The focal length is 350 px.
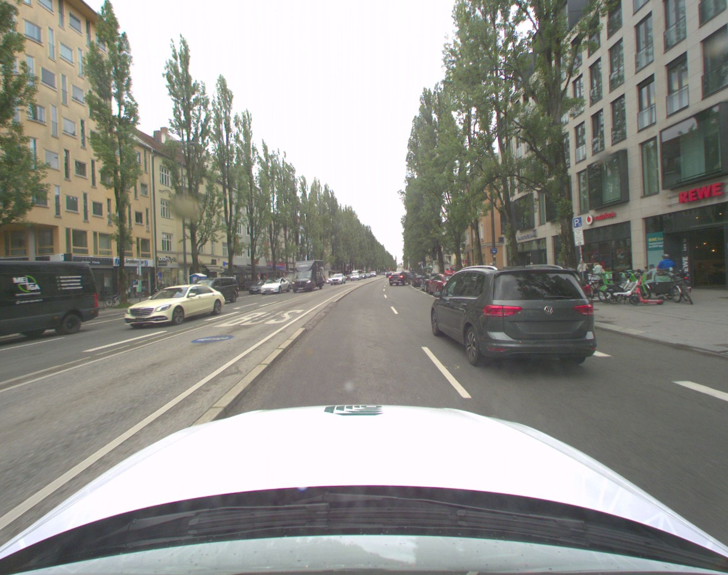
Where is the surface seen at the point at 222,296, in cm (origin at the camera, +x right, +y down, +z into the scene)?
(-696, 42, 1689)

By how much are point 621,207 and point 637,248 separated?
288 cm

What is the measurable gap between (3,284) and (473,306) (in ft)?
44.4

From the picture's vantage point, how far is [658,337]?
7757mm

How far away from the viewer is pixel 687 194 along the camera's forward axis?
17.9 metres

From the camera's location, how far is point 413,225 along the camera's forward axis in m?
65.2

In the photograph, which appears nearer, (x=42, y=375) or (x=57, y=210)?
(x=42, y=375)

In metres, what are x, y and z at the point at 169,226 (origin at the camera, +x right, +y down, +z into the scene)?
(-22.30, -6.95, 39.02)

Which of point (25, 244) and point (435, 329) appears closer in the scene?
point (435, 329)

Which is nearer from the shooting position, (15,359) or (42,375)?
(42,375)

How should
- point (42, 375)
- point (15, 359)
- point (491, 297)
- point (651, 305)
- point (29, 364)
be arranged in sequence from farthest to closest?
point (651, 305)
point (15, 359)
point (29, 364)
point (42, 375)
point (491, 297)

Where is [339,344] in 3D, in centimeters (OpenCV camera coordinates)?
(-54, 120, 764)

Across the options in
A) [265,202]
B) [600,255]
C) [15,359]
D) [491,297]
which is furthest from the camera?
[265,202]

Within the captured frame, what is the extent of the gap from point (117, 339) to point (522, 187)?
18825 millimetres

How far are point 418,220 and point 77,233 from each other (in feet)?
138

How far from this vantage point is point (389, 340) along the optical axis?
811 centimetres

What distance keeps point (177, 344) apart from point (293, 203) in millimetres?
57555

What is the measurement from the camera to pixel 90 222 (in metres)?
28.8

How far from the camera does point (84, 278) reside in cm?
1305

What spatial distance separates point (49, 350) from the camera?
29.2ft

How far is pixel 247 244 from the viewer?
47988 mm

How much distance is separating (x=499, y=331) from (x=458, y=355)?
5.66 ft

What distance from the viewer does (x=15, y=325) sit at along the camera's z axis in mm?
10528
